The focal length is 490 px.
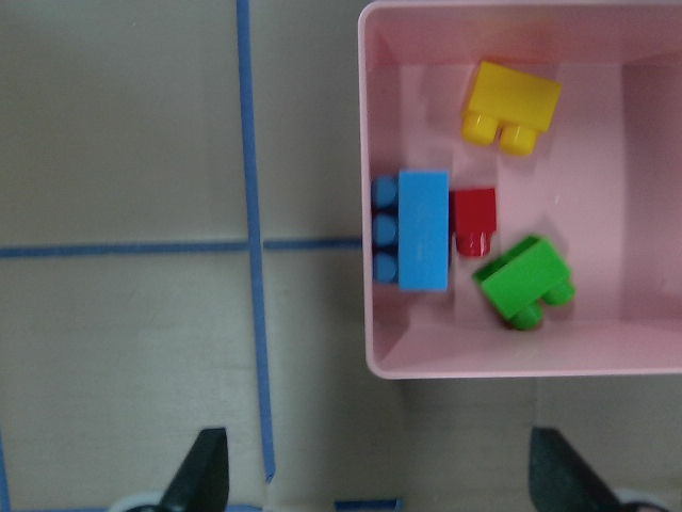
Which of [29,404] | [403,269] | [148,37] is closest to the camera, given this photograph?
[403,269]

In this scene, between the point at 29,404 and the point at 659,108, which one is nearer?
the point at 659,108

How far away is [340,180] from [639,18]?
9.20 inches

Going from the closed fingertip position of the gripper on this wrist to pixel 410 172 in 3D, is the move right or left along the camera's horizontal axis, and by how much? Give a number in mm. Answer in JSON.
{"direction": "right", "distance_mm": 36}

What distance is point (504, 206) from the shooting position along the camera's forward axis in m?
0.413

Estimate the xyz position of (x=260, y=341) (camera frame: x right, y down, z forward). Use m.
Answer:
(-0.074, 0.076, 0.430)

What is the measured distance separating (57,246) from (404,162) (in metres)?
0.304

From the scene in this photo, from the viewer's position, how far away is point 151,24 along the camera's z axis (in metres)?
0.397

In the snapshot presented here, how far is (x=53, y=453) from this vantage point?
17.61 inches

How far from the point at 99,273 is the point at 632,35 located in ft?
1.477

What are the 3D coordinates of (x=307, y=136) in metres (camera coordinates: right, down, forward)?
(-0.032, -0.099, 0.410)

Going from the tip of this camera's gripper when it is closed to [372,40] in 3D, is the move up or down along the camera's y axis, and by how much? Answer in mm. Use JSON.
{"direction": "up", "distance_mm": 204}

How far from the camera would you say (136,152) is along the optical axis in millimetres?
411

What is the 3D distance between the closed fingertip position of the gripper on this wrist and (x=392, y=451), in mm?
314

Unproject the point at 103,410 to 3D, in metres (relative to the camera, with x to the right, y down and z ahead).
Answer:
(-0.217, 0.139, 0.442)

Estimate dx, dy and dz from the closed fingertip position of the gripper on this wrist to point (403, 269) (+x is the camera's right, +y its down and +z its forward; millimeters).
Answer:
(31, -48, 203)

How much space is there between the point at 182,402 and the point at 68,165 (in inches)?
8.89

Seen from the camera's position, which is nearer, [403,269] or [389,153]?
[403,269]

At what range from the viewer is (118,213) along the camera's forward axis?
1.371 ft

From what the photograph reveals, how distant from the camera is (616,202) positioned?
41.6 centimetres

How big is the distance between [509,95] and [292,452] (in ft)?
1.165

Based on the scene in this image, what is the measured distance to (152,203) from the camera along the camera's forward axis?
417 millimetres

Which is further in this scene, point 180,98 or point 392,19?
point 180,98

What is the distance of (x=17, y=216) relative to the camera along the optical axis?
417 millimetres

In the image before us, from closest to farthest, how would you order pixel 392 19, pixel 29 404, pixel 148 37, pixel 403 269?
pixel 392 19
pixel 403 269
pixel 148 37
pixel 29 404

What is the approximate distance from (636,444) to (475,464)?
0.149m

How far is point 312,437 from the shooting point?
44.7cm
